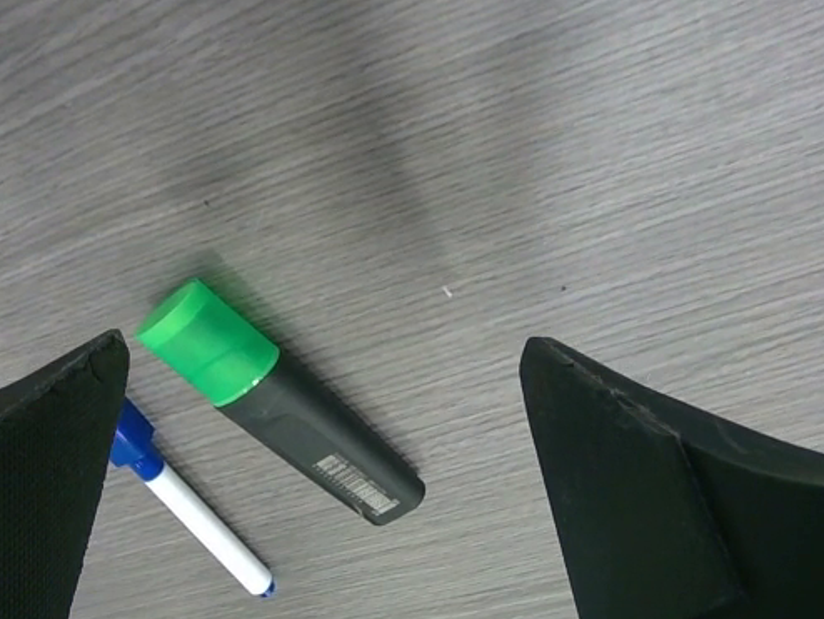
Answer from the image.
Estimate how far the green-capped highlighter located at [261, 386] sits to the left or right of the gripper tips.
Left by 2.0 cm
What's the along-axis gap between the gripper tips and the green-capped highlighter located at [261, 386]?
1.1 cm
